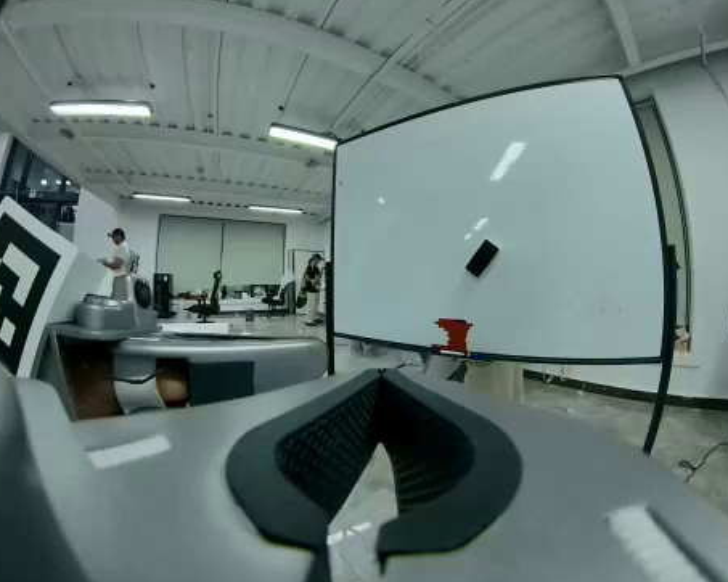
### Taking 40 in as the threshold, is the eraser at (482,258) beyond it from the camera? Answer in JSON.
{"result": false}

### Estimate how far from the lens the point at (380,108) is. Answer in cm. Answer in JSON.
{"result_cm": 192.0}

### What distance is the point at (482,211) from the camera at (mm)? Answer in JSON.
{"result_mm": 604}

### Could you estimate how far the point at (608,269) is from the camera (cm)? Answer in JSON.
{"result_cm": 42.3}

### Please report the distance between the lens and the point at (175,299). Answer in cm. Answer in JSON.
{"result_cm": 442.8}

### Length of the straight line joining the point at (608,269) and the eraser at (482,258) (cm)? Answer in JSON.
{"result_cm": 33.1}

